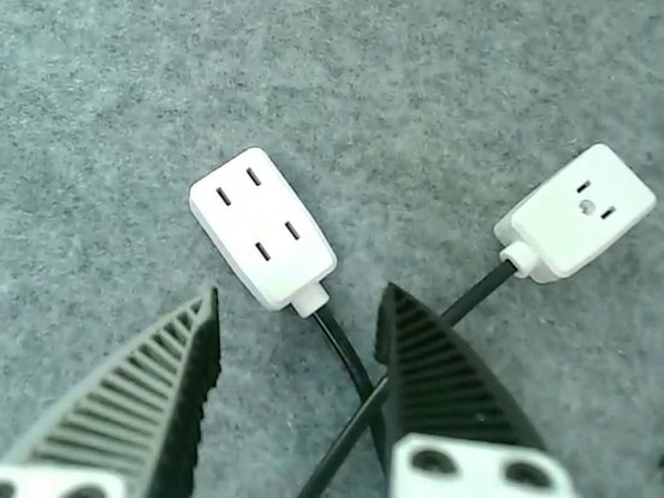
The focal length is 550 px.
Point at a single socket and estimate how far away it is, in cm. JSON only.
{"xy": [579, 213], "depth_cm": 15.9}
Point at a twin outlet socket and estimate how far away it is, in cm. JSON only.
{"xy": [261, 227], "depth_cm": 14.6}
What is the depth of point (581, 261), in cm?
15.5
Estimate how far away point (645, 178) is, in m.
0.183
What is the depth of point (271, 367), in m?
0.150
